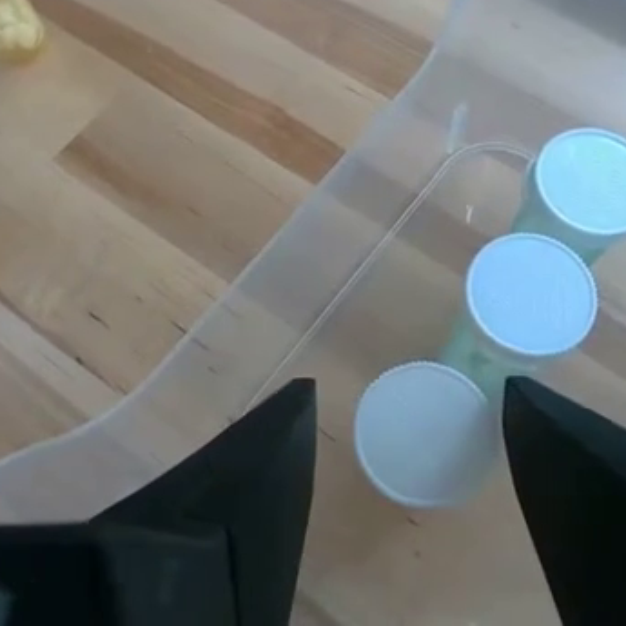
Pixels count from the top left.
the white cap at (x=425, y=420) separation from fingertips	13 millimeters
